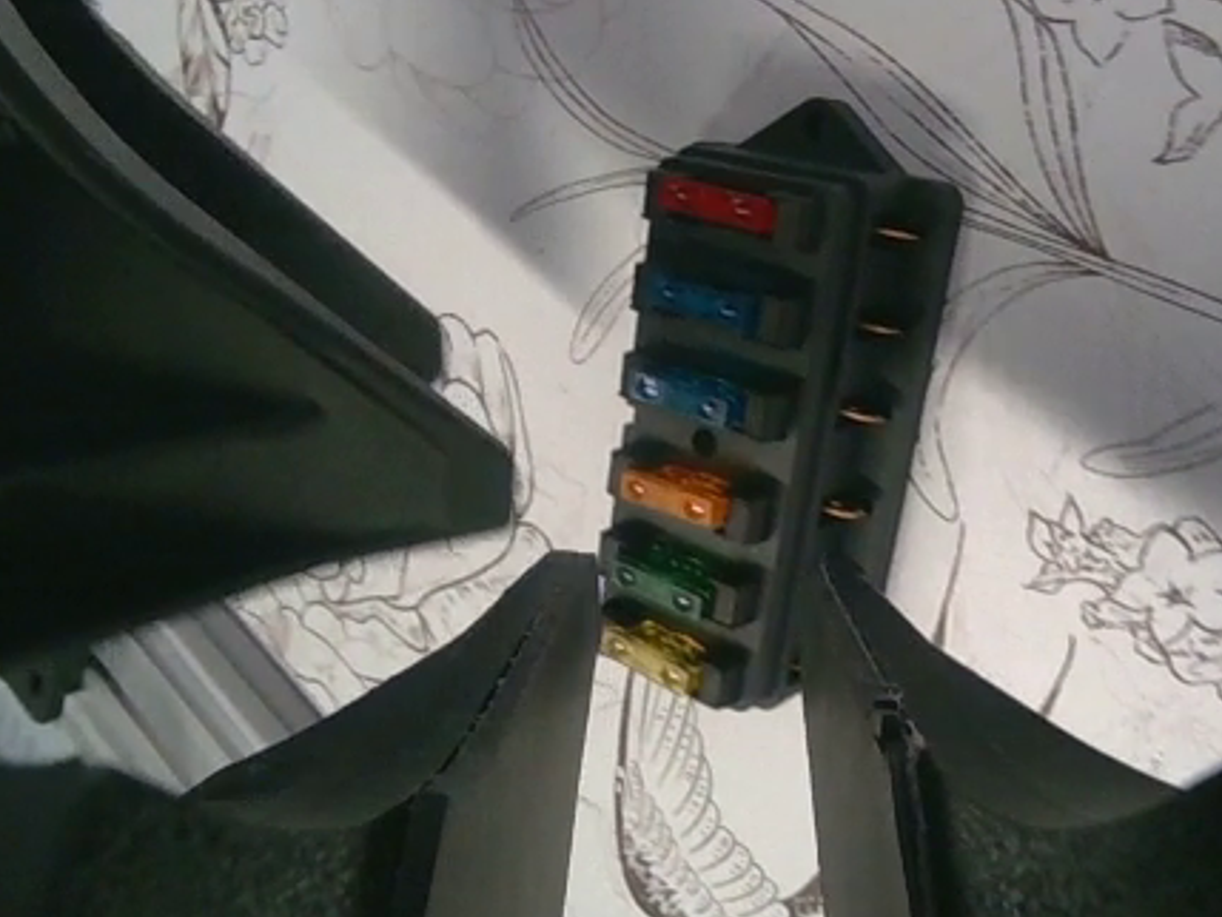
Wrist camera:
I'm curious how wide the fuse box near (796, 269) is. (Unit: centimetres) Roughly 5.0 centimetres.
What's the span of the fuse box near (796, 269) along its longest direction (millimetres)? Roughly 105 millimetres.
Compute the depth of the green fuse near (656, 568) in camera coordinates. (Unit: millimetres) Roughly 188 millimetres.
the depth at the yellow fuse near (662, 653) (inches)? Roughly 7.4 inches.
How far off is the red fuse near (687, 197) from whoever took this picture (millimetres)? Roughly 173 millimetres.
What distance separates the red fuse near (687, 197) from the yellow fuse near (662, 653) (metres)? Roughly 0.075 metres.
